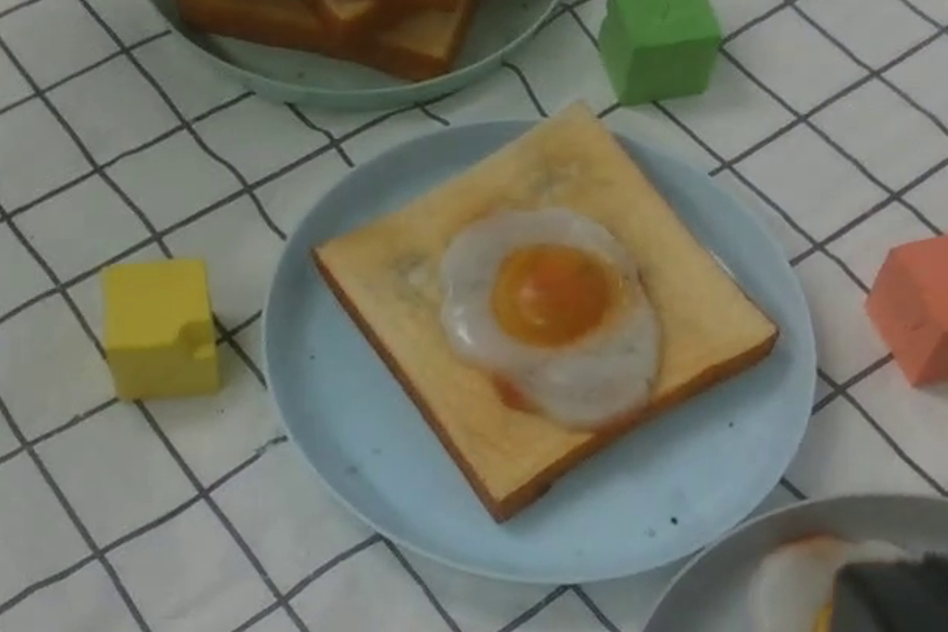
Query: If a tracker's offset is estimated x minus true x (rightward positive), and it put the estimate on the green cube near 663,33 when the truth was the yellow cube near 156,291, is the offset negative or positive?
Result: Positive.
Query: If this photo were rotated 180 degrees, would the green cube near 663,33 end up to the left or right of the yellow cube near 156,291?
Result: Left.
